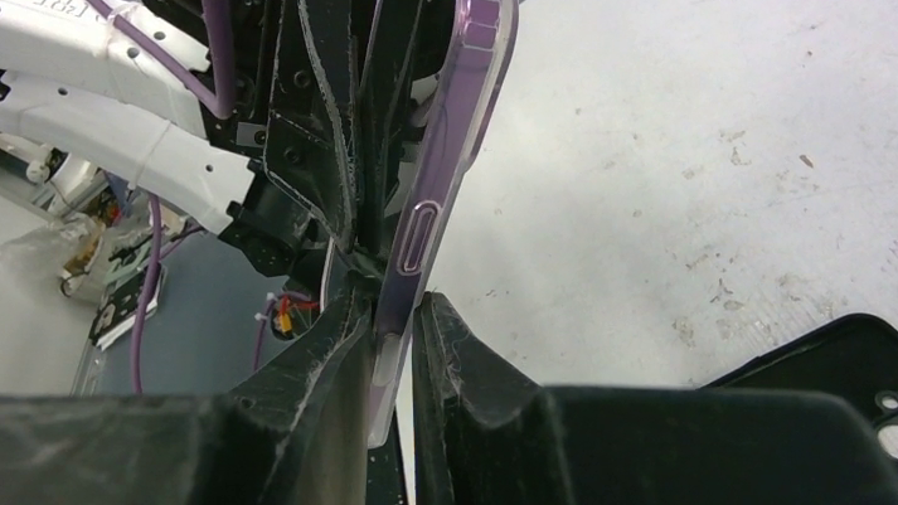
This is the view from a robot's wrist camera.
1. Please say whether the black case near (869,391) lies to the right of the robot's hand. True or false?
true
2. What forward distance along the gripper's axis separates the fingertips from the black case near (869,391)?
3.2 centimeters
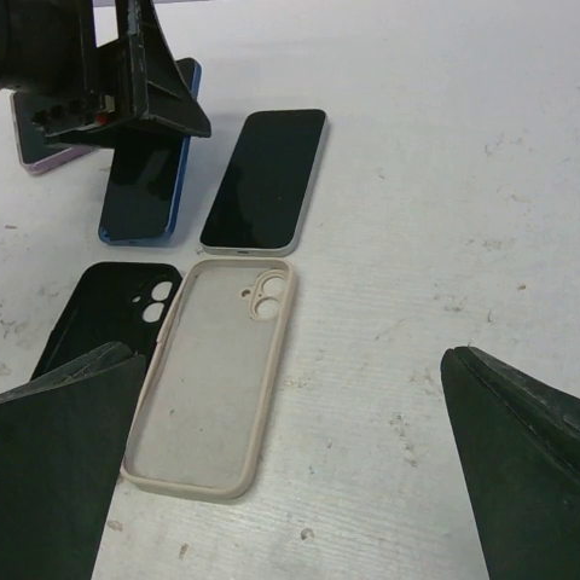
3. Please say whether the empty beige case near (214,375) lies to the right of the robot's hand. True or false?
false
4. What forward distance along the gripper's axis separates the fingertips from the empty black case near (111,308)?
13.7 centimeters
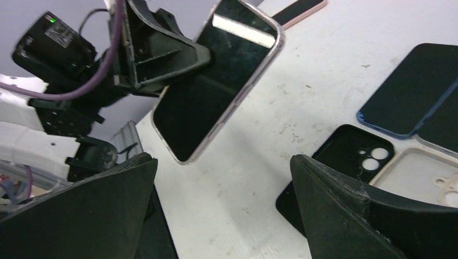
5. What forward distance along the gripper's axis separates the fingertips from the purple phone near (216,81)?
7.7 centimeters
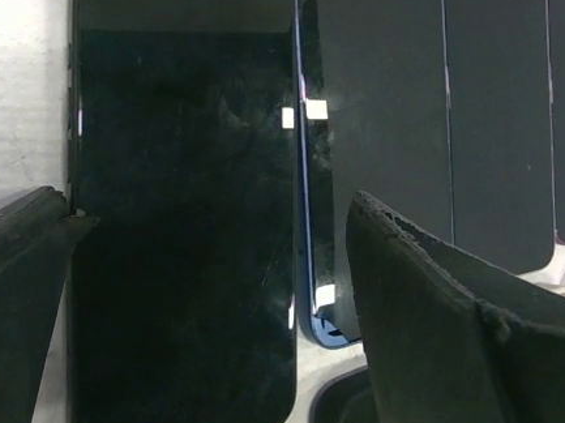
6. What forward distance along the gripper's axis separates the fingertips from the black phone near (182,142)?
2.1 centimeters
